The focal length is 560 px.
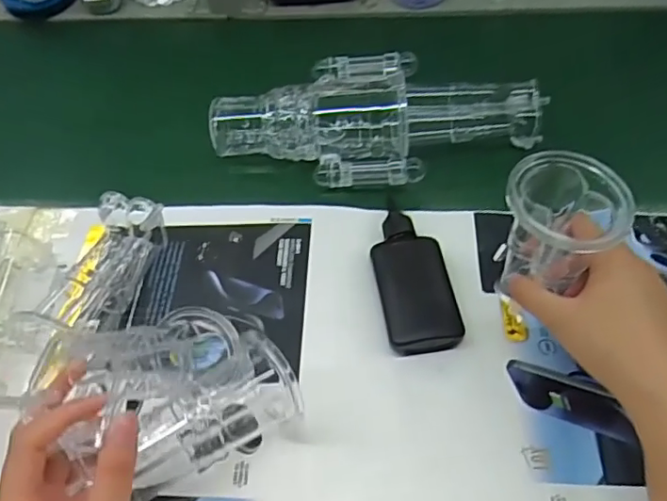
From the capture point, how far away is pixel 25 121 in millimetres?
728

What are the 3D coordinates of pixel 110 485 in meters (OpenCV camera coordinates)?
(-0.111, 0.117, 0.282)

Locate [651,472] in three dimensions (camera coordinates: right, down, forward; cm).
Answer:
(17.8, 12.4, 31.6)

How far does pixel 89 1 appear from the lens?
2.232ft

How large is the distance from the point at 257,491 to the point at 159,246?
21.7 cm

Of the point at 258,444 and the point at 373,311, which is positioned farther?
the point at 373,311

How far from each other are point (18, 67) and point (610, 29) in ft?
4.218

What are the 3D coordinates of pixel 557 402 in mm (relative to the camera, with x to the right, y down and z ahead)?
(156, 106, 393)

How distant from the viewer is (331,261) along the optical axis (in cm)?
45.9

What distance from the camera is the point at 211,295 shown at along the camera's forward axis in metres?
0.449

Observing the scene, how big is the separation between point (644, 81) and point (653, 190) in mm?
316

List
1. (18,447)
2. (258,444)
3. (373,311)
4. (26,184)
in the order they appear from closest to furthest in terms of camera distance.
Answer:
(18,447), (258,444), (373,311), (26,184)

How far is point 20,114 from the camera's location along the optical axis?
73.0 centimetres

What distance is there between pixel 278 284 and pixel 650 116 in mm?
1336

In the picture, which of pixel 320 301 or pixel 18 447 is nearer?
pixel 18 447

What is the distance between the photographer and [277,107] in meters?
0.509

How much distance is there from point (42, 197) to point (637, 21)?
1.337m

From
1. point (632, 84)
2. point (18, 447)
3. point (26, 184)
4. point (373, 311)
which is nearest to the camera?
point (18, 447)

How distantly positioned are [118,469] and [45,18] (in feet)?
2.080

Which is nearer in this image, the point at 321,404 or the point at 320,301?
the point at 321,404

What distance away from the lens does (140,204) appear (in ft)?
1.475

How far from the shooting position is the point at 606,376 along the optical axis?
12.92 inches

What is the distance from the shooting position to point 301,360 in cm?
41.8
